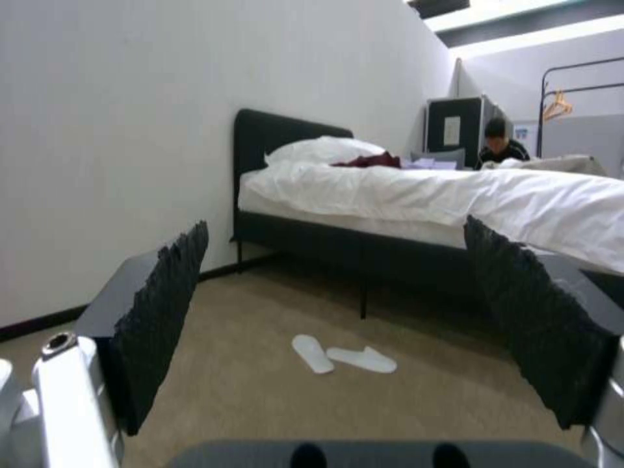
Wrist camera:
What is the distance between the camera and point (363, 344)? 4.3 ft
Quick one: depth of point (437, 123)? 14.7 ft
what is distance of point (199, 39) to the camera 5.8 ft
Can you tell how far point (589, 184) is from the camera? 3.3 ft
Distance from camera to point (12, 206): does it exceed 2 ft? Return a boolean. true
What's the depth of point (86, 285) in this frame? 4.7 ft
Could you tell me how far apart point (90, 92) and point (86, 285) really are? 2.1 ft
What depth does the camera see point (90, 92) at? 4.6 ft
